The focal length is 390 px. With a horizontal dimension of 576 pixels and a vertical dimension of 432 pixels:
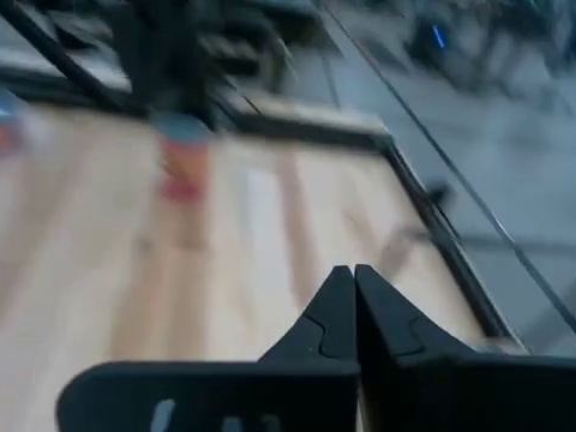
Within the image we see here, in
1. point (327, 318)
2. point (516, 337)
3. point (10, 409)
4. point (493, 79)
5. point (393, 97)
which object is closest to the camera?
point (327, 318)

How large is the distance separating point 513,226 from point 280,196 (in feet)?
7.540

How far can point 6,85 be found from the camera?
0.617m

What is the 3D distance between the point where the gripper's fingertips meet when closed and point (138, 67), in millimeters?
324

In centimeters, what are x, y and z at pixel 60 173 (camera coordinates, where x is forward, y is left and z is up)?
(50.9, 28.7, 5.4)

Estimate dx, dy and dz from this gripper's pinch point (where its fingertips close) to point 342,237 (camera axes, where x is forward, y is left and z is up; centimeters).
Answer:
(42.2, -5.8, -0.9)

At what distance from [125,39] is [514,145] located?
384.7cm

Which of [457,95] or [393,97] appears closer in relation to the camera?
[393,97]

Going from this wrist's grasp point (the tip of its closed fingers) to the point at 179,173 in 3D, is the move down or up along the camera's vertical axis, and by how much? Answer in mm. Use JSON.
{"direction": "up", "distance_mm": 72}

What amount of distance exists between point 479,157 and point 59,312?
10.726ft

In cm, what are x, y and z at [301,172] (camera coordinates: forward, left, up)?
(64.0, -2.4, 7.1)

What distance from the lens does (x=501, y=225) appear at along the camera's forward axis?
234.4cm

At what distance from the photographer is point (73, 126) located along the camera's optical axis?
0.598 m

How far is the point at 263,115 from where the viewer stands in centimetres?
73.7

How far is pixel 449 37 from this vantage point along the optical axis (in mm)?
4635

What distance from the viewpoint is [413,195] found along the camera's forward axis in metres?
0.641

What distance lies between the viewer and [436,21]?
15.075 ft

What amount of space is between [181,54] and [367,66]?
4312 millimetres

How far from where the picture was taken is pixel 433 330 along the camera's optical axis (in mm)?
67

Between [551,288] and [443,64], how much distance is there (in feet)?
12.126

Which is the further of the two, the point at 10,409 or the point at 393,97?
the point at 393,97

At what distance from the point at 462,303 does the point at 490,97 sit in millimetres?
4740

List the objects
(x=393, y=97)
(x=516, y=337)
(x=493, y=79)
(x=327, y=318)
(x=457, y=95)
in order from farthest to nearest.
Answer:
1. (x=493, y=79)
2. (x=457, y=95)
3. (x=393, y=97)
4. (x=516, y=337)
5. (x=327, y=318)

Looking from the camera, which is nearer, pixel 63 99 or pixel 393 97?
pixel 63 99

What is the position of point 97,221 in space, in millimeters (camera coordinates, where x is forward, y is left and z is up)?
(456, 216, -6)

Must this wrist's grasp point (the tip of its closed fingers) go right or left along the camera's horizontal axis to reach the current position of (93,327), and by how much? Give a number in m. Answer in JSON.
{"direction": "left", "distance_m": 0.190}

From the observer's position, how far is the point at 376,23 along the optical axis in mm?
5081
